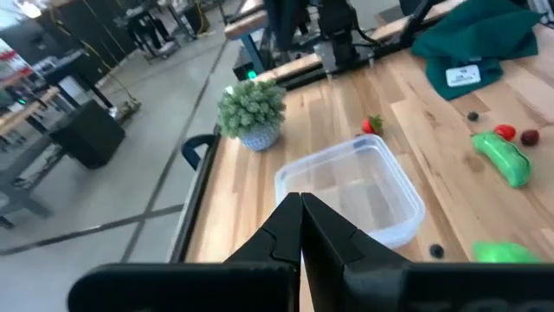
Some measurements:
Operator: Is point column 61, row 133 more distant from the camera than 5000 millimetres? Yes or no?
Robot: No
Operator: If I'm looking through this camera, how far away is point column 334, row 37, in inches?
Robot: 27 inches
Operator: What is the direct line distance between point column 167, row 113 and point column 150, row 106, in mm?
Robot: 701 millimetres
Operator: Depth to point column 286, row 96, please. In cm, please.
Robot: 75 centimetres
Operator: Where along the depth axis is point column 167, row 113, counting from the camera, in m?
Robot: 3.84 metres
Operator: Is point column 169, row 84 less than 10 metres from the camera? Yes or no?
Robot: Yes
